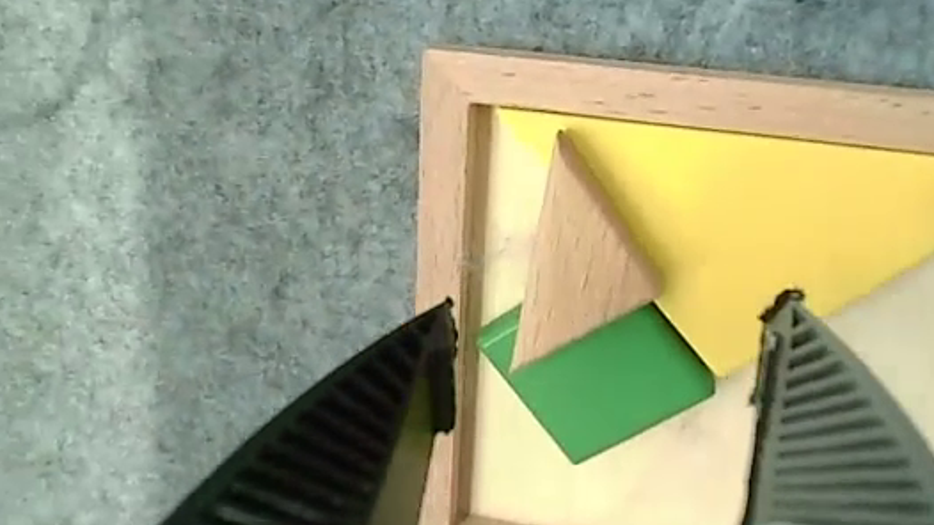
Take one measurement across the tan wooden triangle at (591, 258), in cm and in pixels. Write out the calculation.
Actual span: about 2.3 cm
Edge pixels: (534, 249), (654, 268)
Apparent span = sqrt((654 - 534)^2 + (268 - 249)^2) = 121 px
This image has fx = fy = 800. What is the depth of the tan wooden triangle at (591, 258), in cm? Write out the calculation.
Distance = focal length * actual span / apparent span = 800 * 2.3 / 121 = 15.2 cm
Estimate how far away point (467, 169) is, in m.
0.15
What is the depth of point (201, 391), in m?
0.20
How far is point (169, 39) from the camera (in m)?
0.17
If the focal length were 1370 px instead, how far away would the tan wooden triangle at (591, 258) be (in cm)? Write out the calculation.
Distance = focal length * actual span / apparent span = 1370 * 2.3 / 121 = 26.0 cm
